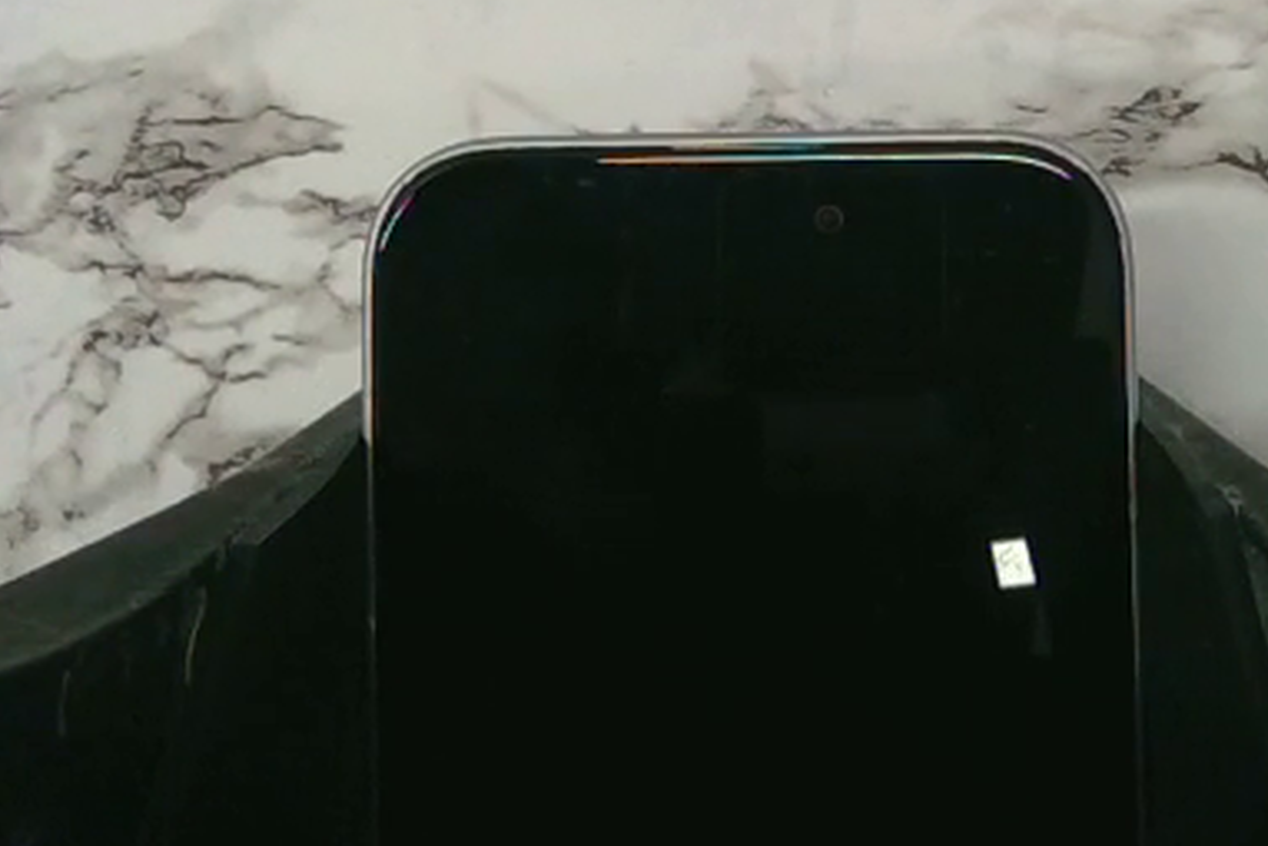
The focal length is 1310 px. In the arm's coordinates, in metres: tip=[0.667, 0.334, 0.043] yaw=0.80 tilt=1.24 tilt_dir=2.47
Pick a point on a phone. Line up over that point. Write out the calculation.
Phone: at (751, 426)
Spot straight below the gripper: (768, 404)
Error right in the picture ~ 0.009 m
Error up in the picture ~ -0.008 m
Picture right, in the arm's axes = (cos(yaw), sin(yaw)) = (cos(0.80), sin(0.80)) = (0.697, 0.717)
Picture up, in the arm's axes = (-sin(yaw), cos(yaw)) = (-0.717, 0.697)
Move = error right * picture right + error up * picture up = 0.009 * (0.697, 0.717) + (-0.008) * (-0.717, 0.697) = (0.012, 0.001) m
New position = tip + move = (0.667, 0.334) + (0.012, 0.001) = (0.679, 0.335) m
Distance to move = sqrt(0.012**2 + 0.001**2) = 0.012 m
Lined up to begin with (within 0.02 m)? 0.012 < 0.02, so yes
